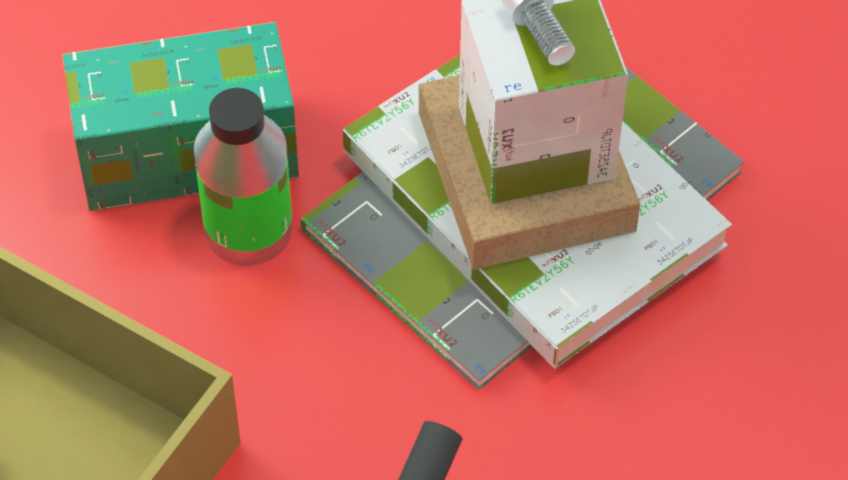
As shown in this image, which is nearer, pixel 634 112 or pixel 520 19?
pixel 520 19

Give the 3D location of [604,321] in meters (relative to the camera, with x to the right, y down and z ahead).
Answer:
(0.102, 0.046, 1.327)

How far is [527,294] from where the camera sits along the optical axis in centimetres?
132.1

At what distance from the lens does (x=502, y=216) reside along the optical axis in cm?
131.5

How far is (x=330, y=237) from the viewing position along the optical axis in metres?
1.369

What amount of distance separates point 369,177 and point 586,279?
6.00 inches

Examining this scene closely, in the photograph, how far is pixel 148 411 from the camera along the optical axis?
131.4 cm

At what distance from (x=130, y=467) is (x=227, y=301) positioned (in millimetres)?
120

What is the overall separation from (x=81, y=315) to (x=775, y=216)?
41.5cm

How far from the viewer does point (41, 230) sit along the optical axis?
4.544ft

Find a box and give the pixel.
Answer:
(540, 101)

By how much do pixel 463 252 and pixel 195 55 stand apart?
0.195 m

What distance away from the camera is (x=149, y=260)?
4.506ft

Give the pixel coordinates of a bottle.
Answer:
[243,180]

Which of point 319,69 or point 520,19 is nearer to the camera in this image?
point 520,19

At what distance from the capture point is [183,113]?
1342 mm

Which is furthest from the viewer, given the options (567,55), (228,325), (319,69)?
(319,69)

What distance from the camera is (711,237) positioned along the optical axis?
134.3cm

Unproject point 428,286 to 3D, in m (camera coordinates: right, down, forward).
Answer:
(0.003, 0.027, 1.351)
